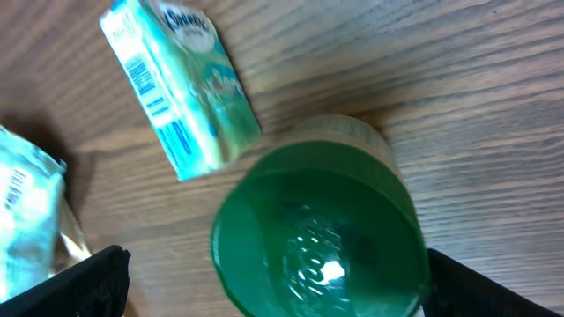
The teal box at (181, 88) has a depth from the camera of 11 cm.
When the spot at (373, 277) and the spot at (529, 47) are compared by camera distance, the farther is the spot at (529, 47).
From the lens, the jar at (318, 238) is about 8 cm away.
